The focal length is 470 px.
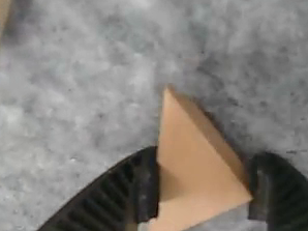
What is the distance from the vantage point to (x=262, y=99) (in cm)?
10.9

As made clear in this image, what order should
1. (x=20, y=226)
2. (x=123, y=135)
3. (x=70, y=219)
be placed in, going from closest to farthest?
(x=70, y=219) → (x=123, y=135) → (x=20, y=226)

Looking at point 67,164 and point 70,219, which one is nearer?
point 70,219

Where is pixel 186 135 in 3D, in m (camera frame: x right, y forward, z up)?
(0.007, 0.108, -0.005)

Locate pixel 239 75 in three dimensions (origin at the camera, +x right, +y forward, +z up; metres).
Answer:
(0.020, 0.106, 0.009)

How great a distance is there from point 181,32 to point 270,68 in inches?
0.86

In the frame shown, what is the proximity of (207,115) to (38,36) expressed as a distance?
0.141ft

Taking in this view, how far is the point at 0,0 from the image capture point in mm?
96

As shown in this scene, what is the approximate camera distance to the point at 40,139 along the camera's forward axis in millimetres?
124

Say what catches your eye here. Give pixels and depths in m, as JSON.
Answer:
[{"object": "tan triangle", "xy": [192, 172], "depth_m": 0.110}]

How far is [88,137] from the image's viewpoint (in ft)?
0.40

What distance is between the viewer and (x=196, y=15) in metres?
0.10

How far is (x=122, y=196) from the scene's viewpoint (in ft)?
0.35

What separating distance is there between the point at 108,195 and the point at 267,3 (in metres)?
0.05

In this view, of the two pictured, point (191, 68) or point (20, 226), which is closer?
point (191, 68)

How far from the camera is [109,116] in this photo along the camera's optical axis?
0.12 m

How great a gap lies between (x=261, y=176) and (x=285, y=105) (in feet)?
0.06

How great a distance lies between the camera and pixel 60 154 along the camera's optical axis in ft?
0.41
